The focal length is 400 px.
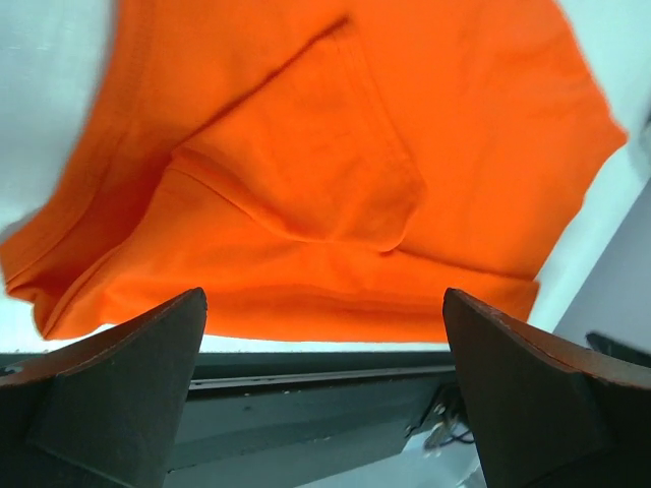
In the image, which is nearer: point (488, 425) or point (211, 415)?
point (488, 425)

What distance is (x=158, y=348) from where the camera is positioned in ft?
0.35

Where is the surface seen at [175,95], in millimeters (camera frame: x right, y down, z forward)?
(-70, -72, 183)

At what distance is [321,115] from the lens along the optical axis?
232 millimetres

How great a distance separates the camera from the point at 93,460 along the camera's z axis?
0.257 feet

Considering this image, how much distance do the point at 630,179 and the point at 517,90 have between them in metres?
0.43

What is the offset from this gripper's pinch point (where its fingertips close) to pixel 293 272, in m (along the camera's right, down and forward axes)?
(-0.022, -0.002, 0.119)

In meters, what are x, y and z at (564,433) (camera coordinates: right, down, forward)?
(0.044, 0.034, 0.073)

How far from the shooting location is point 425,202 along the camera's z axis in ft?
1.06

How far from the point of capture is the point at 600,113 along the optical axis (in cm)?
44.6

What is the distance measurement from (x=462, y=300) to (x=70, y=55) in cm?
17.4

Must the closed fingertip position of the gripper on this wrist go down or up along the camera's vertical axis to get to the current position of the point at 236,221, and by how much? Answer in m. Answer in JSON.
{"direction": "up", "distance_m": 0.034}

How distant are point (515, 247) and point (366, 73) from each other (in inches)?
12.78

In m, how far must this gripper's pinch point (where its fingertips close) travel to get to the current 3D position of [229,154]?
0.10

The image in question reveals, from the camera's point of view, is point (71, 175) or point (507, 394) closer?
point (507, 394)

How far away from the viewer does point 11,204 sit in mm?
165

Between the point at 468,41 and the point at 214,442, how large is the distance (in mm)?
349

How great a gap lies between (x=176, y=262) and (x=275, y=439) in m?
0.22

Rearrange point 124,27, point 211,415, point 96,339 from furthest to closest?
point 211,415, point 124,27, point 96,339

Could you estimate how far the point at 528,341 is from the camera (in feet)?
0.30

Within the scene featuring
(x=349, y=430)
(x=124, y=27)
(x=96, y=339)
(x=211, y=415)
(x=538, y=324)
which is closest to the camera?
(x=96, y=339)

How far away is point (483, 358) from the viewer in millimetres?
110

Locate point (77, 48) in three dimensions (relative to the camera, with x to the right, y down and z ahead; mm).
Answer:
(-98, -79, 155)

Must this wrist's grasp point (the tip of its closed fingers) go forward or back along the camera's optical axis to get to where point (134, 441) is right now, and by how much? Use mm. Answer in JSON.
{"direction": "back", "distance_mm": 55}

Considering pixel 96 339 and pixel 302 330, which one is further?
pixel 302 330

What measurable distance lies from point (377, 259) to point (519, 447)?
227 mm

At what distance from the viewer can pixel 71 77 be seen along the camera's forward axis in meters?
0.16
